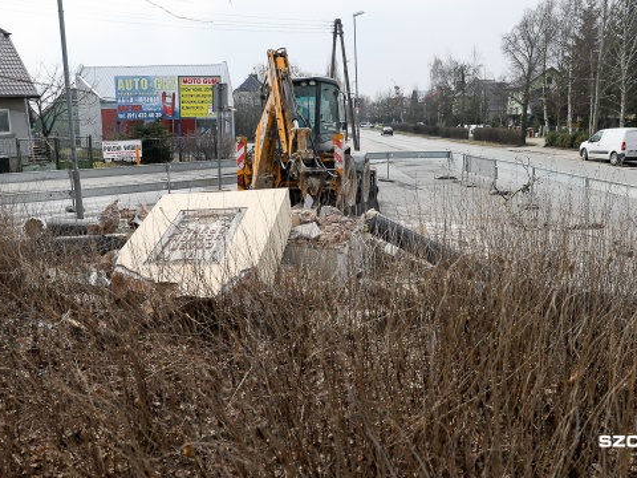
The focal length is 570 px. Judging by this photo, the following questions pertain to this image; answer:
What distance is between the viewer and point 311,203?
9.44 m

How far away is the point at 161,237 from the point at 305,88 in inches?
268

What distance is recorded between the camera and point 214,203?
19.8 feet

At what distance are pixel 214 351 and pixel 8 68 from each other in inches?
1101

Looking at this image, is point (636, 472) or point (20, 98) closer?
point (636, 472)

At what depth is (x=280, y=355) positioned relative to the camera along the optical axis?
9.48 feet

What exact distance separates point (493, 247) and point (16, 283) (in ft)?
12.1

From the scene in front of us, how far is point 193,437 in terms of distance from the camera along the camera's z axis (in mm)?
2518

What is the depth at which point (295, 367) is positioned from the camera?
2678 millimetres

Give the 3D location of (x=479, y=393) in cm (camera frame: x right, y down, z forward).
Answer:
(64, 62, 230)

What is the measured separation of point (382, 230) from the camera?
646 centimetres

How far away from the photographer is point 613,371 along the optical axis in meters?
2.33

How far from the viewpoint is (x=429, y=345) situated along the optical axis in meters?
2.89

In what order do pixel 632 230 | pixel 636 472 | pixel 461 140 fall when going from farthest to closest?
pixel 461 140 > pixel 632 230 > pixel 636 472

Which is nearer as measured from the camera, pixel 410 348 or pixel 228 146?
pixel 410 348

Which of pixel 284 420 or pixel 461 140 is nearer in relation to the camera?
pixel 284 420

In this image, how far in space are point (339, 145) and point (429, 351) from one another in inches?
318

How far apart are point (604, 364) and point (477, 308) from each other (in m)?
0.75

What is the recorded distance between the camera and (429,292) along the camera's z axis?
3.35m

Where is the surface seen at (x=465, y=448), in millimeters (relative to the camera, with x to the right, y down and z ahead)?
(565, 808, 2231)

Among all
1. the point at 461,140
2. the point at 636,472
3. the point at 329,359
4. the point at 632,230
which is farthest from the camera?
the point at 461,140

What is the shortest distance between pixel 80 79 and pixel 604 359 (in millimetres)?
44460

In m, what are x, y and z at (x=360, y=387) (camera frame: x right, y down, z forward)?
(0.17, 0.62, 2.41)
